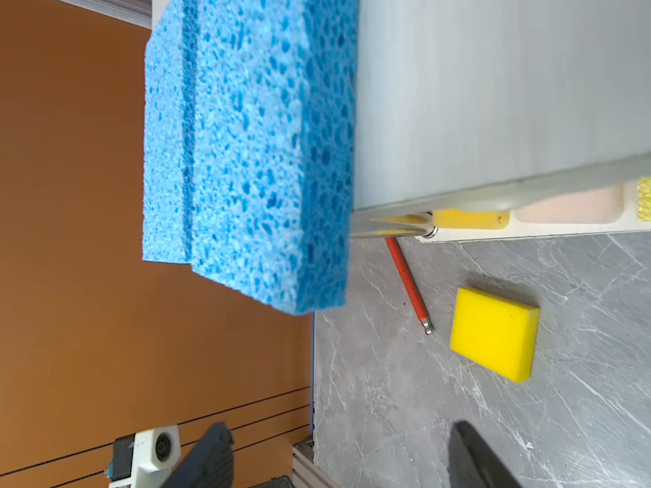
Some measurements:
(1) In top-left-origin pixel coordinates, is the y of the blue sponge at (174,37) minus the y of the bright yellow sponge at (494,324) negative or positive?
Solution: negative
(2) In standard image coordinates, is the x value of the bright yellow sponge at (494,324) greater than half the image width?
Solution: yes
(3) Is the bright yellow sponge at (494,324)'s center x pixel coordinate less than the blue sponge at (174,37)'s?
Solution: no
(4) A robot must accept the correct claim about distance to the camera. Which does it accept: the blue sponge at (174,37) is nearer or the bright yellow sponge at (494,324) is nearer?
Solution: the blue sponge is nearer
